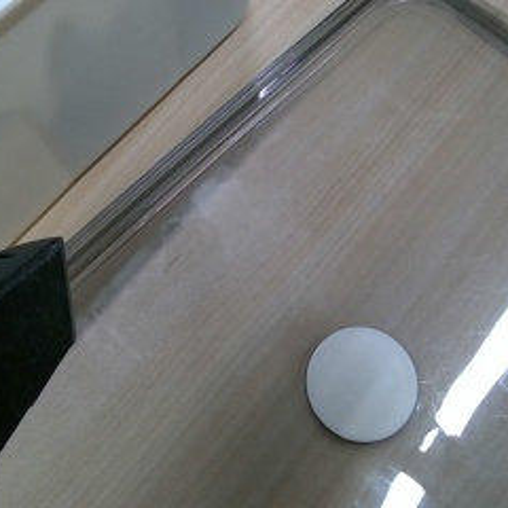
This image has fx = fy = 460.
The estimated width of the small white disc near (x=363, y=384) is 0.036 meters.
